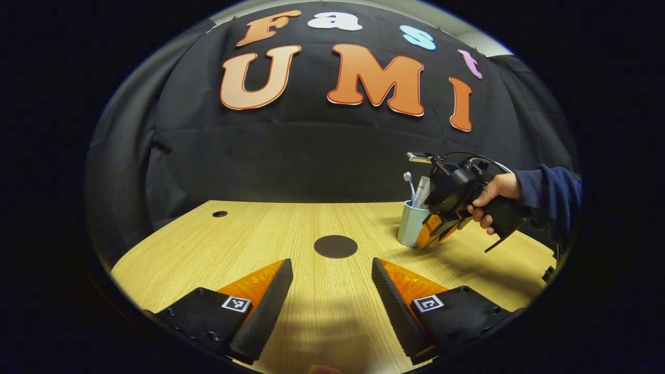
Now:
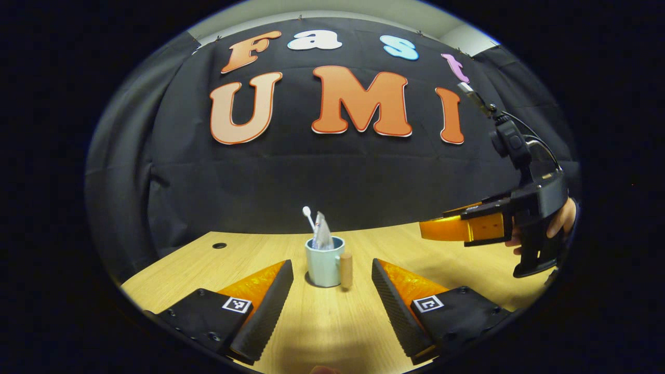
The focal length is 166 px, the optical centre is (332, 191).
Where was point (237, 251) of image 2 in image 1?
[239, 219]
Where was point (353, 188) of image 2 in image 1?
[362, 160]
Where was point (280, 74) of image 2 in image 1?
[299, 47]
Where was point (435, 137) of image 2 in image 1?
[444, 121]
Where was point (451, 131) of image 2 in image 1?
[460, 118]
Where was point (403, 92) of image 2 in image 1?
[419, 76]
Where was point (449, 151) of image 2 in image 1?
[456, 137]
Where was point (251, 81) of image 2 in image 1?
[268, 52]
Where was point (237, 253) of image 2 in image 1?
[238, 221]
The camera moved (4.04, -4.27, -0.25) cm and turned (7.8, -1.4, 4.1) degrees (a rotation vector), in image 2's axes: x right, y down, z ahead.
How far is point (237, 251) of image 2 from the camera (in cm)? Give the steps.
Same point in image 1: (239, 219)
Lens distortion: too large to triangulate
Estimated depth: about 44.8 cm
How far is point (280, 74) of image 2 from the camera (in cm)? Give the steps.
Same point in image 1: (299, 47)
Lens distortion: too large to triangulate
Estimated depth: about 45.6 cm
